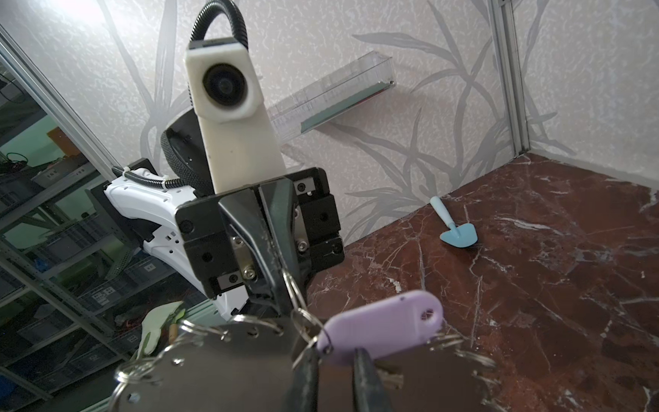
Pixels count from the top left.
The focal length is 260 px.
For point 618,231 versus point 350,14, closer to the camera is point 618,231.
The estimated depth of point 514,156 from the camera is 0.770 m.
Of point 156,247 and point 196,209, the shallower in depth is point 196,209.
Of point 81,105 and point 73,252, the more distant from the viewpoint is point 73,252.
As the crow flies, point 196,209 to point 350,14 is 0.636 m.
